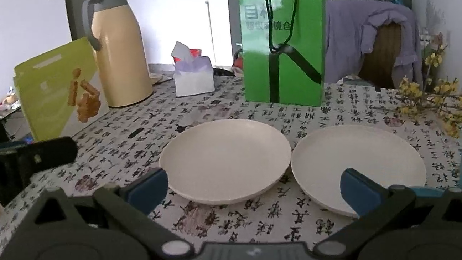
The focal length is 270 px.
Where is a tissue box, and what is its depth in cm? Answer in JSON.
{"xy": [192, 76], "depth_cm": 65.0}
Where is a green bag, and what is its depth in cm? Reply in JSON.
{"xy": [283, 11], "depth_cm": 51.4}
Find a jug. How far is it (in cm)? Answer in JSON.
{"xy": [110, 24], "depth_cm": 55.6}
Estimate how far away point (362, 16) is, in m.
1.09
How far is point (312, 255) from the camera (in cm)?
5.4
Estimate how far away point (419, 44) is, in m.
1.02
